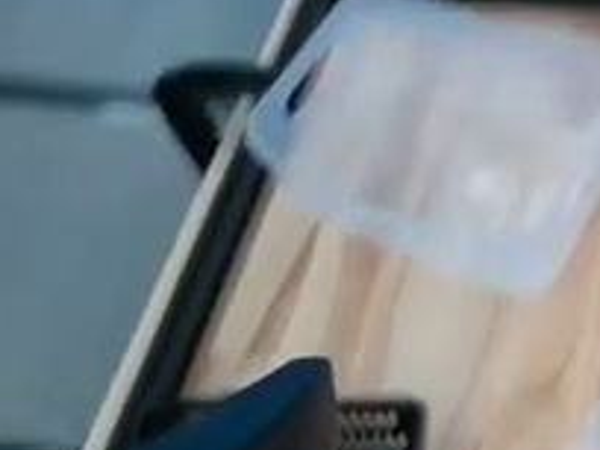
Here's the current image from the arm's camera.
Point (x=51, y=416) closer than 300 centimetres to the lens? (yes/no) Yes
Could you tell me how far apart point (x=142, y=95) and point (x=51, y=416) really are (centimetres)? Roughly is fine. ~66 centimetres
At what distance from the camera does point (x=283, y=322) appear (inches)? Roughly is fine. ~23 inches
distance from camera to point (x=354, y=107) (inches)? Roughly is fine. ~26 inches
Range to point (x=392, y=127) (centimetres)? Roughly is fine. ~65 centimetres
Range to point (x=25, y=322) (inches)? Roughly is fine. ~69 inches
